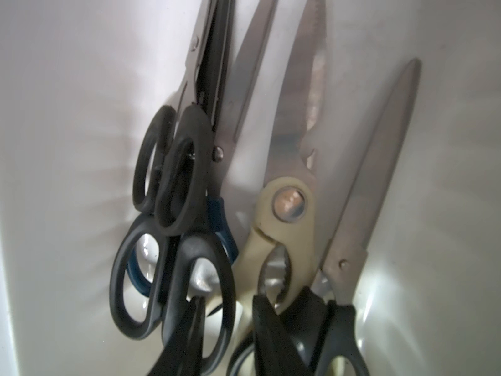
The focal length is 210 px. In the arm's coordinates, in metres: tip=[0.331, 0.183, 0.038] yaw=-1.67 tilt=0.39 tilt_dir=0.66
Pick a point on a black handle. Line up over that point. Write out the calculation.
Black handle: pixel (175, 280)
Going straight down, the gripper lands at: (226, 305)
Error right in the picture ~ -0.027 m
Error up in the picture ~ 0.005 m
Picture right, in the arm's axes = (cos(yaw), sin(yaw)) = (cos(-1.67), sin(-1.67)) = (-0.099, -0.995)
Picture up, in the arm's axes = (-sin(yaw), cos(yaw)) = (0.995, -0.099)
Move = error right * picture right + error up * picture up = -0.027 * (-0.099, -0.995) + 0.005 * (0.995, -0.099) = (0.008, 0.026) m
Goal = tip + move = (0.331, 0.183) + (0.008, 0.026) = (0.339, 0.209) m
Distance to move = sqrt(0.008**2 + 0.026**2) = 0.027 m
Already lined up (within 0.02 m)? 0.027 >= 0.02, so no
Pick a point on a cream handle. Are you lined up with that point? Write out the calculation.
Cream handle: pixel (300, 241)
Going straight down, the gripper lands at: (226, 305)
Error right in the picture ~ 0.030 m
Error up in the picture ~ 0.027 m
Picture right, in the arm's axes = (cos(yaw), sin(yaw)) = (cos(-1.67), sin(-1.67)) = (-0.099, -0.995)
Picture up, in the arm's axes = (-sin(yaw), cos(yaw)) = (0.995, -0.099)
Move = error right * picture right + error up * picture up = 0.030 * (-0.099, -0.995) + 0.027 * (0.995, -0.099) = (0.024, -0.033) m
Goal = tip + move = (0.331, 0.183) + (0.024, -0.033) = (0.355, 0.150) m
Distance to move = sqrt(0.024**2 + (-0.033)**2) = 0.041 m
Lined up (within 0.02 m)? 0.041 >= 0.02, so no
